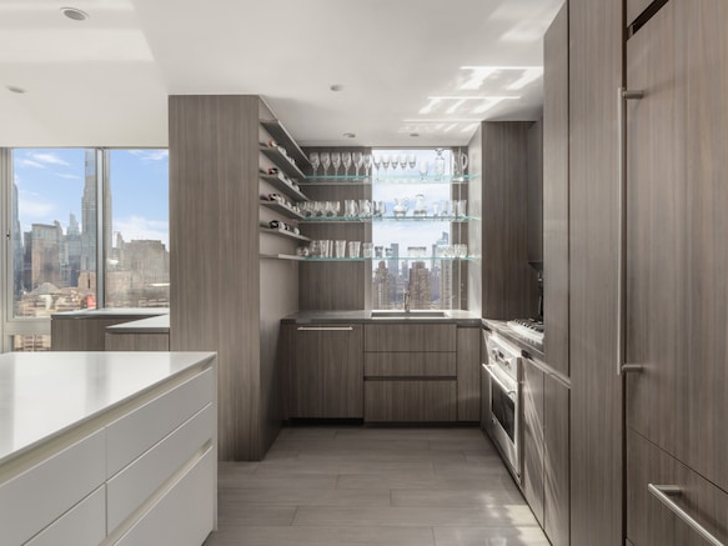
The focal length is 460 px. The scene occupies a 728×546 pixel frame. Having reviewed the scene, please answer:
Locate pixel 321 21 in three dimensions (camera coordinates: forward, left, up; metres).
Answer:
(2.29, 0.21, 1.24)

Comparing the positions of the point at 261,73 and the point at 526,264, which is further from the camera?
the point at 526,264

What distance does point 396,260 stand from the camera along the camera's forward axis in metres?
4.71

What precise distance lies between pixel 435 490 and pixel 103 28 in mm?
3161

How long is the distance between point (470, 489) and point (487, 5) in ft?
8.74

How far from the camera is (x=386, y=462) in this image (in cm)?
324

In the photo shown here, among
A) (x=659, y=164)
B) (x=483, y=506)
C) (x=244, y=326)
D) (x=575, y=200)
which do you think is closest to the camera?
(x=659, y=164)

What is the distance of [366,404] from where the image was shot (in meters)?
3.93

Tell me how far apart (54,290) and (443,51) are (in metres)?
4.60

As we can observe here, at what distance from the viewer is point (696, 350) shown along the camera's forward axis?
1.03 meters

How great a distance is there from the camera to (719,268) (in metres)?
0.95

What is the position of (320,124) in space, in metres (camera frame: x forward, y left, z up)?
(3.94, 0.37, 1.26)

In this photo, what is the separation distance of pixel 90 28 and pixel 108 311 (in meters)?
2.92

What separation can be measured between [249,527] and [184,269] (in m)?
1.77

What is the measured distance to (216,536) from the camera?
235cm

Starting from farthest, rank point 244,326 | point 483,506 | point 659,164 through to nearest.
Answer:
1. point 244,326
2. point 483,506
3. point 659,164

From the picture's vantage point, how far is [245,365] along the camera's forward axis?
131 inches

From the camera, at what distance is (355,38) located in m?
2.45

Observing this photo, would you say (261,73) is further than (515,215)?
No

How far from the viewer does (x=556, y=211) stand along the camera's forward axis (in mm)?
2068

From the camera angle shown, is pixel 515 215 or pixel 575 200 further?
pixel 515 215

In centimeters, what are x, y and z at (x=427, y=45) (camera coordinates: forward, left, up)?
(254, -35, 125)

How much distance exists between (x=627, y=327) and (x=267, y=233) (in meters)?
2.70
